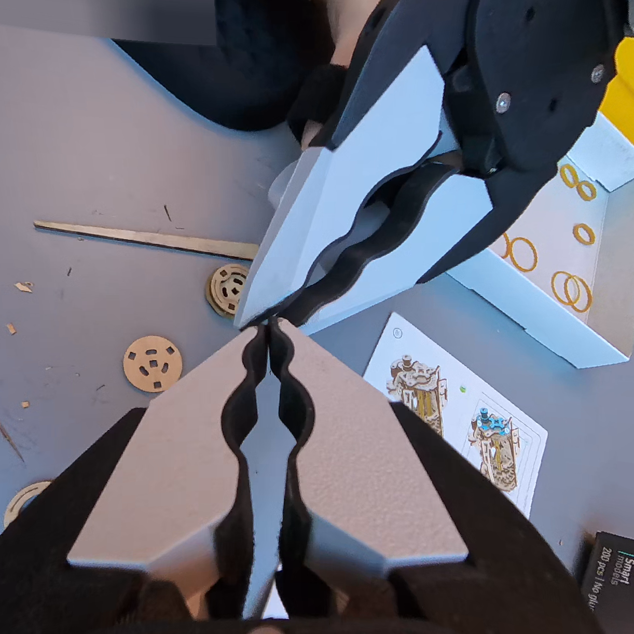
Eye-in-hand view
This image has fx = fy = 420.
checking depth order, the spot at x=470, y=246 or the spot at x=563, y=222 nearer the camera?
spot at x=470, y=246
Which is the far one, the spot at x=322, y=324 or the spot at x=139, y=264?
spot at x=139, y=264
Determine the distance from the spot at x=322, y=324 to the spot at x=535, y=176. Answer in inches. Digits only.
4.0
Which of the two, the spot at x=535, y=176 or the spot at x=332, y=565, is further from the camera?
spot at x=535, y=176
